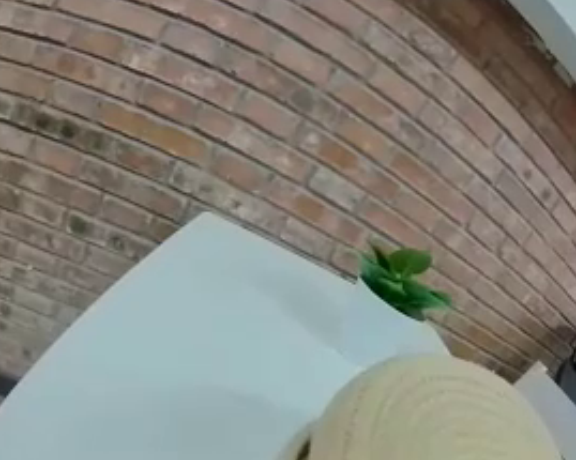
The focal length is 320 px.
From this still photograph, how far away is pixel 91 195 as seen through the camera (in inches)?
26.67

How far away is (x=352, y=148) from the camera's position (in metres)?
0.67

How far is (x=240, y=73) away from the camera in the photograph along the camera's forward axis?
24.88 inches

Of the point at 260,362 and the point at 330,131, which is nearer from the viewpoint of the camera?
the point at 260,362

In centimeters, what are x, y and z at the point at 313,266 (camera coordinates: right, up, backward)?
(5.4, -7.6, -69.6)

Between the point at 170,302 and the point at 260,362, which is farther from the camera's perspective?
the point at 170,302

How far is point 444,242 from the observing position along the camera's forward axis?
720mm

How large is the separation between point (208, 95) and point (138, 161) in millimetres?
184

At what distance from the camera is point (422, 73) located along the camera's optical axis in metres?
0.63

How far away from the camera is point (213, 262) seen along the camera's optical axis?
0.49m

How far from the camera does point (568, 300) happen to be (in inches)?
30.08

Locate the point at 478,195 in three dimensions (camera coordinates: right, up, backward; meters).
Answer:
(0.427, 0.103, -0.692)

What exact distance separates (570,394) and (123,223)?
1221 millimetres

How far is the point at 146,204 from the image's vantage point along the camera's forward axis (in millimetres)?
688

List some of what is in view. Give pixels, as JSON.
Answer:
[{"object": "lid", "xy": [435, 456]}]

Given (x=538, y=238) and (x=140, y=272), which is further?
(x=538, y=238)

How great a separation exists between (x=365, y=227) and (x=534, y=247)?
47.2 centimetres

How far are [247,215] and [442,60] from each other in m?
0.50
